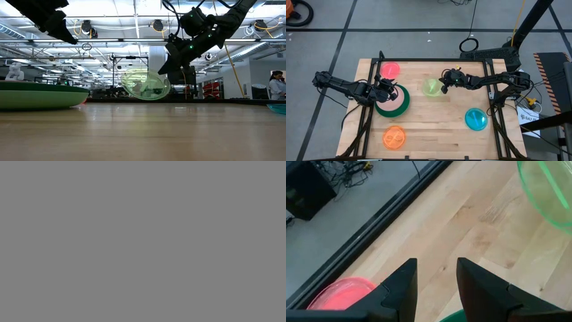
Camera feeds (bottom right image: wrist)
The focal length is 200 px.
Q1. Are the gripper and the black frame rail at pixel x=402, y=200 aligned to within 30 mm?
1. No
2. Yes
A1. 1

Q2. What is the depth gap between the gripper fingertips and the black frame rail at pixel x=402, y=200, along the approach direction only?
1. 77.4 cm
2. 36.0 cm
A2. 2

